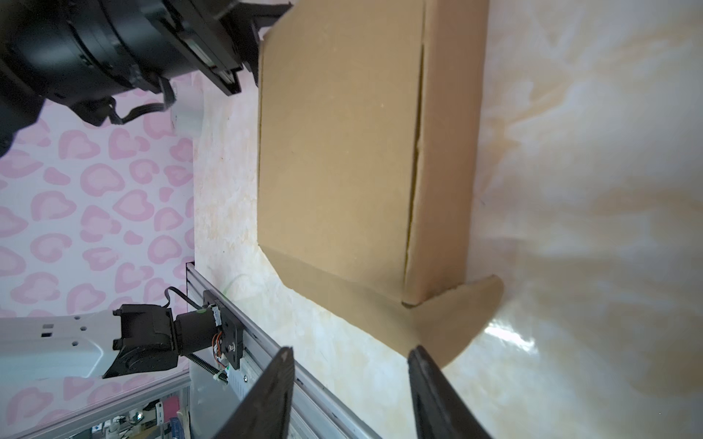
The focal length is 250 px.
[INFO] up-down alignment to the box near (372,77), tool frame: up: 9cm
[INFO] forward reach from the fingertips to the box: 7cm
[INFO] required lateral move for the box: right
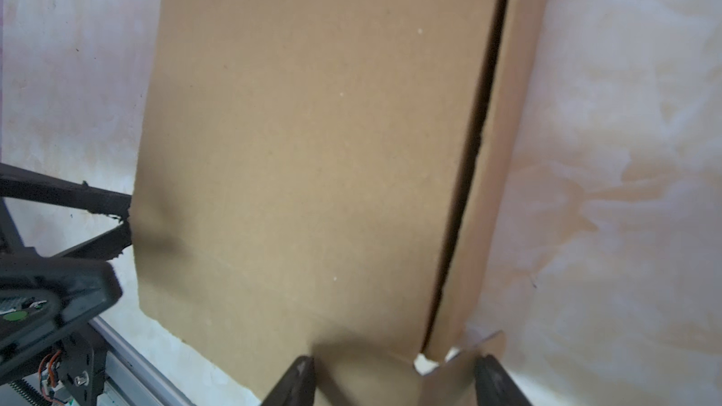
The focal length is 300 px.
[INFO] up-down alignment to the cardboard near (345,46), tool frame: up: 8cm
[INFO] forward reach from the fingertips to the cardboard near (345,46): 3cm
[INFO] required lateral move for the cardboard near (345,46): left
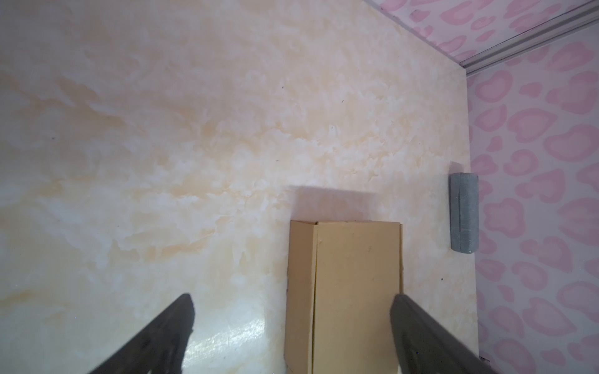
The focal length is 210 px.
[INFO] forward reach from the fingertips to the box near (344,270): 11cm
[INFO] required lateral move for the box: right
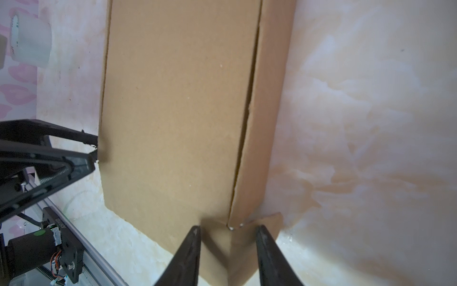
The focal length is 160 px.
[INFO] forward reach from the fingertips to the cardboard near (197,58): 4cm
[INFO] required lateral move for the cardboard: left
